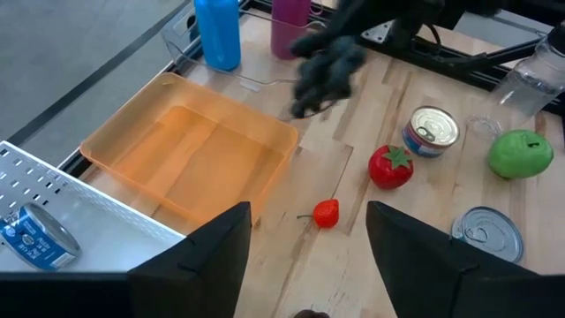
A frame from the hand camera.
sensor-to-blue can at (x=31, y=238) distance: 11.8 in.
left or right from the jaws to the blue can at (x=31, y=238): Left.
